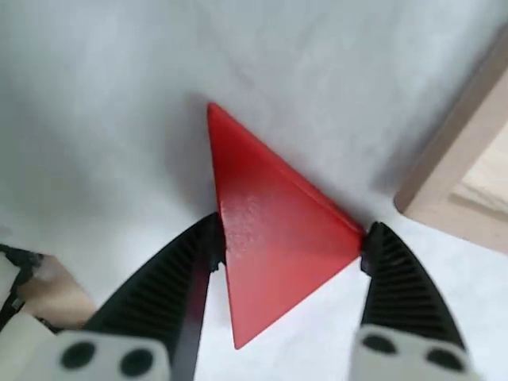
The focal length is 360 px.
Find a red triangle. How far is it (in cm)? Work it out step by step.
Position in the image: (290, 240)
Opposite edges: (224, 226), (343, 212)
Size in the image = √((343 - 224)² + (226 - 212)²) = 120 px
Real size ≈ 4.3 cm
Distance from the camera = focal length × real size / size in the image = 360 × 4.3 / 120 = 12.9 cm
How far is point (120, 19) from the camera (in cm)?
10.0
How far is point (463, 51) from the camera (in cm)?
10.4
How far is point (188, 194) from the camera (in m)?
0.13
